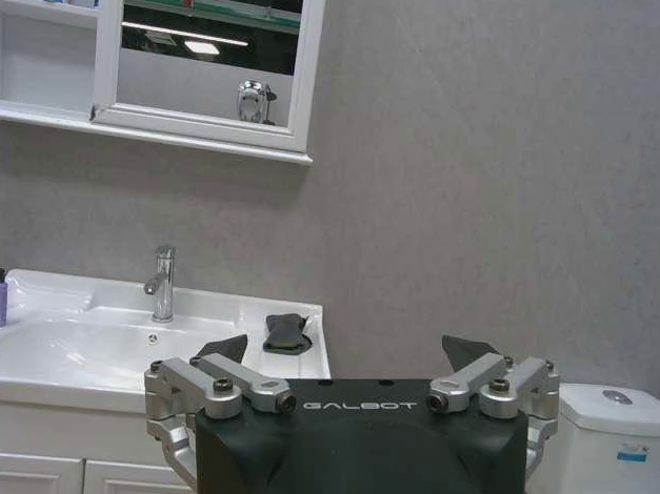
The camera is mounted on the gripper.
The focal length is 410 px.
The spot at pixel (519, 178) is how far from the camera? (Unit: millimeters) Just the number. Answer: 1081
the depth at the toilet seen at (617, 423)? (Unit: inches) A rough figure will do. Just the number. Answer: 41
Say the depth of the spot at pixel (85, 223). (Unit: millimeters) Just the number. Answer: 1025
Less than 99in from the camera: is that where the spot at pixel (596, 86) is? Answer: yes
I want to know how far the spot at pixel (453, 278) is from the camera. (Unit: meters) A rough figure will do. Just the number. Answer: 1.11
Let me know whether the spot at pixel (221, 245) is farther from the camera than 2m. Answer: no
